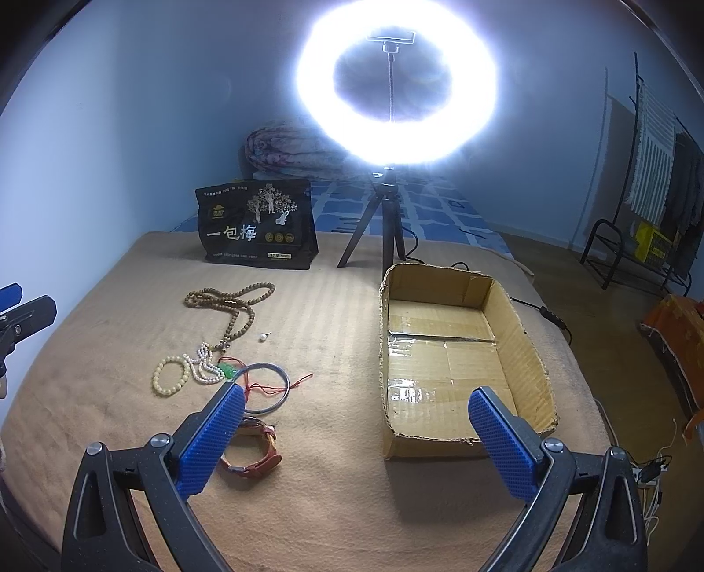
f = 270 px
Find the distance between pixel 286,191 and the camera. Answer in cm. It's about 42.2 cm away.
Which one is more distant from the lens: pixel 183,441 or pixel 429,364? It's pixel 429,364.
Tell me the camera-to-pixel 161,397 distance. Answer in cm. It's 25.2 cm away.
